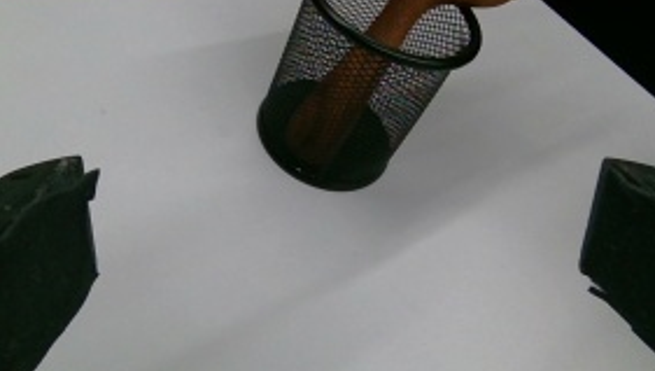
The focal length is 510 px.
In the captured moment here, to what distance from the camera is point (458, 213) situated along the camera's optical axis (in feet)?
1.013

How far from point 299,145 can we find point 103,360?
136mm

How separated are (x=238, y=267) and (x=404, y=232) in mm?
98

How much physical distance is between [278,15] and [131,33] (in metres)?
0.109

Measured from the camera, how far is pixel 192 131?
274 millimetres

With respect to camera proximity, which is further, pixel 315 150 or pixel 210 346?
pixel 315 150

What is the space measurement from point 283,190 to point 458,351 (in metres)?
0.119

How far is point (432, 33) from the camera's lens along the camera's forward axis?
0.882ft

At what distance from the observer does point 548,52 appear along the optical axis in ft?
1.566

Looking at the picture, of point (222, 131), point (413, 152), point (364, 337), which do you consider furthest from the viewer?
point (413, 152)

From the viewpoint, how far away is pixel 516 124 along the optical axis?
1.270 feet

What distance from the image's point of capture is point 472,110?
0.377 meters

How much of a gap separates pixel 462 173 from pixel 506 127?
0.077 meters

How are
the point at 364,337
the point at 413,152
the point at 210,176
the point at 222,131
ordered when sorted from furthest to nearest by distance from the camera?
1. the point at 413,152
2. the point at 222,131
3. the point at 210,176
4. the point at 364,337

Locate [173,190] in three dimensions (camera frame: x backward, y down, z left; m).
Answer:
(-0.248, 0.002, 0.076)

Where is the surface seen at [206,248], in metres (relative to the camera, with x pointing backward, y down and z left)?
(-0.235, 0.029, 0.057)

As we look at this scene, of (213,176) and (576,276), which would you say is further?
(576,276)

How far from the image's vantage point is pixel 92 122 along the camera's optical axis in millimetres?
254

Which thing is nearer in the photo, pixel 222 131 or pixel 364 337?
pixel 364 337

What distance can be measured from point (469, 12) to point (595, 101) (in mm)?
258

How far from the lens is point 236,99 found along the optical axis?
300mm

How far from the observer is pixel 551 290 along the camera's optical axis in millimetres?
298

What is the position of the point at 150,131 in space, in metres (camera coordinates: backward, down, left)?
(-0.264, -0.029, 0.094)
